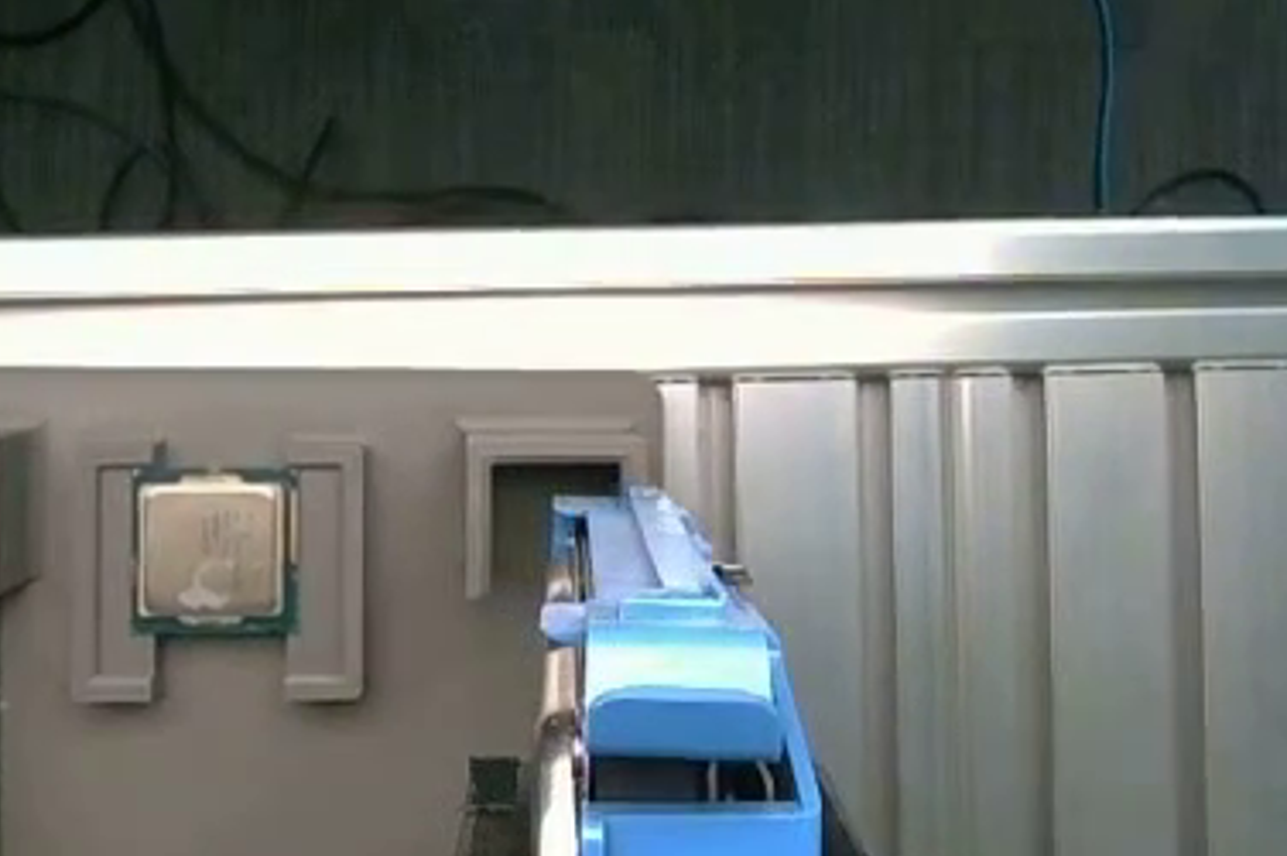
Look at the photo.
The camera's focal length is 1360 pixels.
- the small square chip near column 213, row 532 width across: 3.4 cm.
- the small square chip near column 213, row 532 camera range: 30.5 cm.
